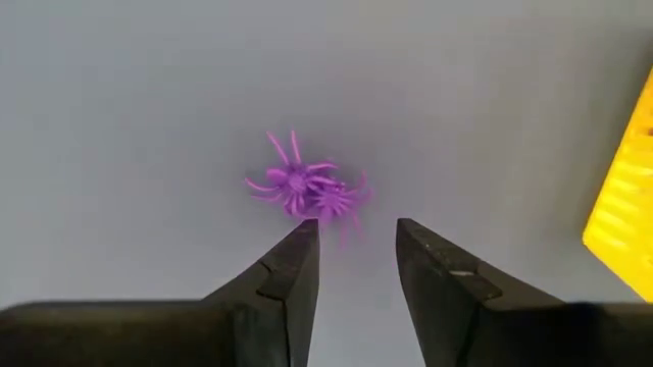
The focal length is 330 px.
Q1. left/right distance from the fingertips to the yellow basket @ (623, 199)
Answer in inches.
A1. 4.1 to the right

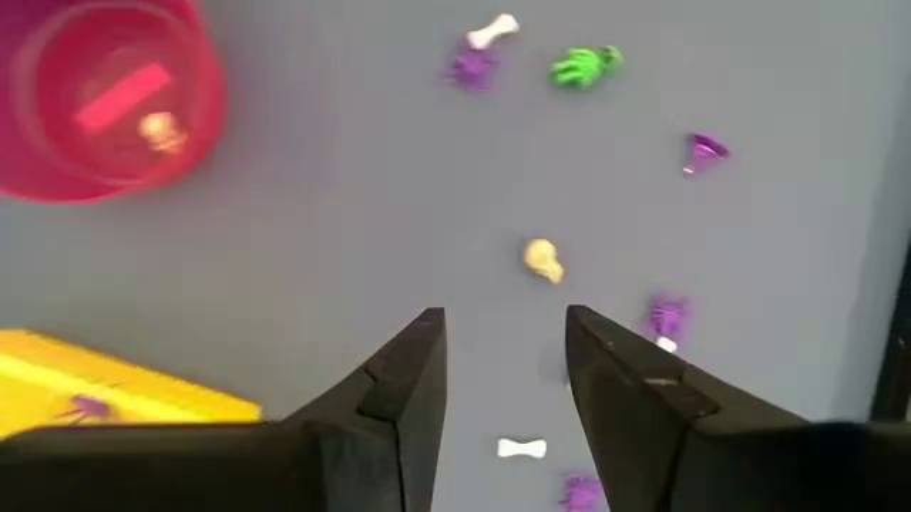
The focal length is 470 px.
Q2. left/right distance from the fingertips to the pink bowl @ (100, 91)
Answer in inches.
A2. 7.4 to the left

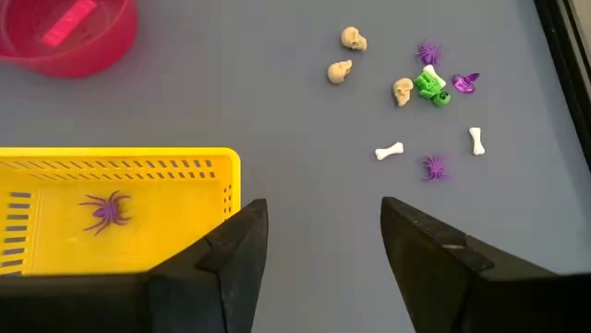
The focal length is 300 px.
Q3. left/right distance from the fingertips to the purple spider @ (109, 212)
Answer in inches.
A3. 5.6 to the left

